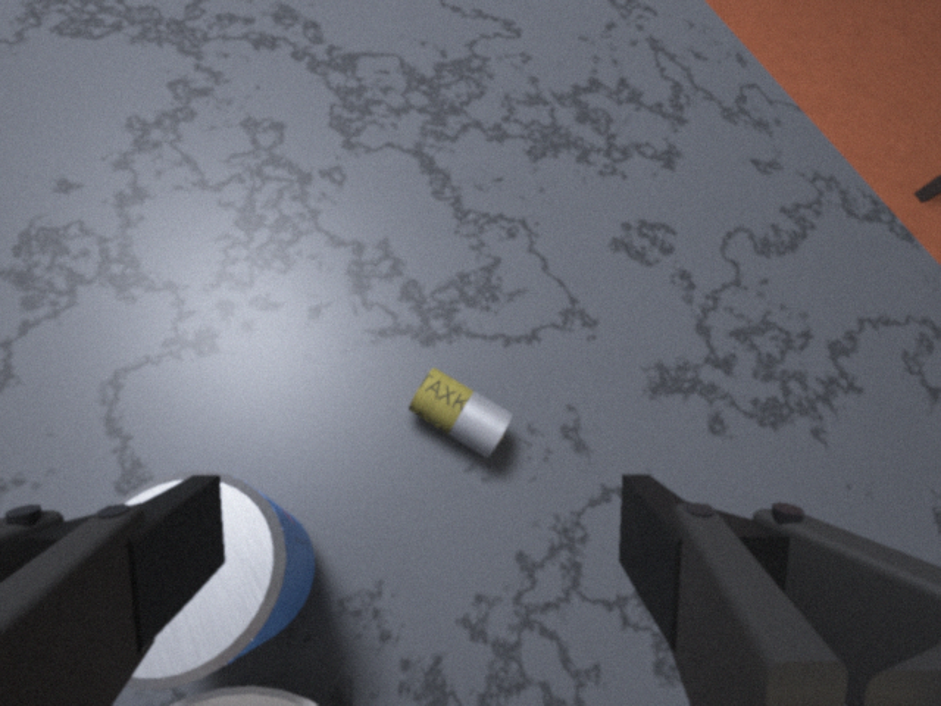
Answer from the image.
### In the gripper frame, how far must I translate up or down so I'm aligned with the can at pixel (234, 590)?
down 5.8 cm

### the 3d offset from hand to the spot at (296, 552) in hand frame
left 6.6 cm, down 6.4 cm, forward 10.0 cm

### Current distance from fingertips to the battery at pixel (460, 412)?
~19.6 cm

